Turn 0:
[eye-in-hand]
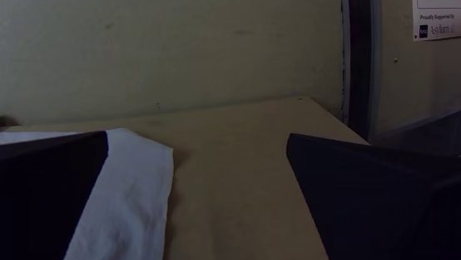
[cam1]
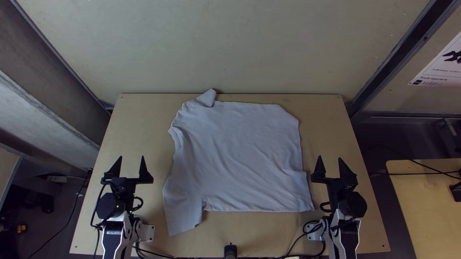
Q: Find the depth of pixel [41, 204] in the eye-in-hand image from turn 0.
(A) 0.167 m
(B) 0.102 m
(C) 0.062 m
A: (C) 0.062 m
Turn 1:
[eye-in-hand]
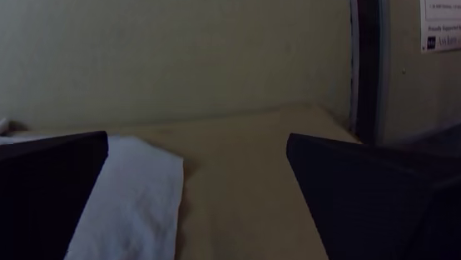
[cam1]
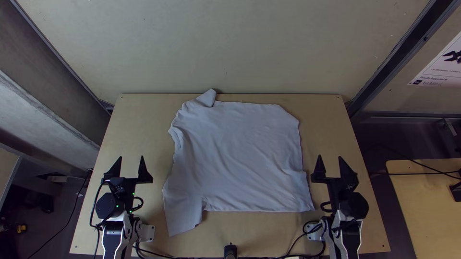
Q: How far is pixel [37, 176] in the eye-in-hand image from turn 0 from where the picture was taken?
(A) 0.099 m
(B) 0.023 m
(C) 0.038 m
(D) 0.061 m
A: (D) 0.061 m
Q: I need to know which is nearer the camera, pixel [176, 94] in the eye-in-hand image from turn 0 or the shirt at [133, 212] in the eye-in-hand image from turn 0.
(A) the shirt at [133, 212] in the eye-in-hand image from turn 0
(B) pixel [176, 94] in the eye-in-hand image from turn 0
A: (A) the shirt at [133, 212] in the eye-in-hand image from turn 0
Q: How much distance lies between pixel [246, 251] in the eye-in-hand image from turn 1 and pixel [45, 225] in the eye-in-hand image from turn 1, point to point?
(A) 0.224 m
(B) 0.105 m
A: (A) 0.224 m
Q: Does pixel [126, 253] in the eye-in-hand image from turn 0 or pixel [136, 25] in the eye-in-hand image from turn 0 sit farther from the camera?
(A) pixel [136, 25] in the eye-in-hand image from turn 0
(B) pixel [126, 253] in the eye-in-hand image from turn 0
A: (A) pixel [136, 25] in the eye-in-hand image from turn 0
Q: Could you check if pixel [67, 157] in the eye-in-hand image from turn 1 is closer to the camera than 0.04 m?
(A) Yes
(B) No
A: (B) No
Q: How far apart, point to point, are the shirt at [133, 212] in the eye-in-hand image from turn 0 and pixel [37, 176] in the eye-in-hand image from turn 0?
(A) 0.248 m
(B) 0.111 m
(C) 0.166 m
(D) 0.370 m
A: (A) 0.248 m
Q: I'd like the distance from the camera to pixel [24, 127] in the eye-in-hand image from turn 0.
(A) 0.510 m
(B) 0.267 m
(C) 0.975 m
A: (A) 0.510 m
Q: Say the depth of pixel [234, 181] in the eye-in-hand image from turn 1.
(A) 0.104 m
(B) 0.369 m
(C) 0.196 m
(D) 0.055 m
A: (B) 0.369 m
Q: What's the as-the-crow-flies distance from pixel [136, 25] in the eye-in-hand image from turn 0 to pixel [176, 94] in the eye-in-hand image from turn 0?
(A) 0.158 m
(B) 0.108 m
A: (A) 0.158 m
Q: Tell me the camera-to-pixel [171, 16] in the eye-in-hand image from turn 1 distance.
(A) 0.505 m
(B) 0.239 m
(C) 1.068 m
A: (A) 0.505 m
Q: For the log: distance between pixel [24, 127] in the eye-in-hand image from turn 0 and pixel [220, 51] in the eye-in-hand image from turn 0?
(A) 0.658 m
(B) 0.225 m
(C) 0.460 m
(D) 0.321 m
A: (C) 0.460 m
